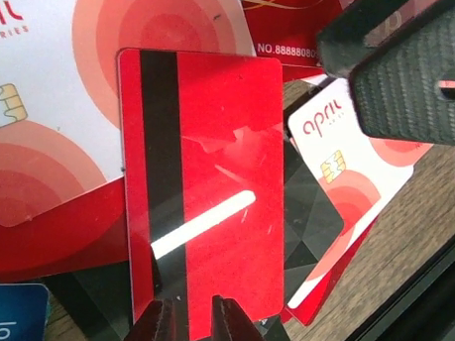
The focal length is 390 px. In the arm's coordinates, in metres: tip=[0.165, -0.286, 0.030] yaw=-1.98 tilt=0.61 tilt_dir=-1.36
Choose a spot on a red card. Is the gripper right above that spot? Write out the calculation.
Red card: pixel (213, 187)
Going straight down, the gripper lands at: (159, 294)
Gap right in the image ≈ 0.019 m
Gap up in the image ≈ 0.030 m
Image right, in the arm's axes = (cos(yaw), sin(yaw)) = (cos(-1.98), sin(-1.98)) = (-0.398, -0.917)
Image up, in the arm's axes = (-sin(yaw), cos(yaw)) = (0.917, -0.398)
Move = gap right × image right + gap up × image up = 0.019 × (-0.398, -0.917) + 0.030 × (0.917, -0.398) = (0.020, -0.029) m
Goal = tip + move = (0.165, -0.286) + (0.020, -0.029) = (0.185, -0.315) m
Length of the move = √(0.020² + (-0.029)²) = 0.035 m
Lined up (within 0.02 m)? 0.035 ≥ 0.02, so no
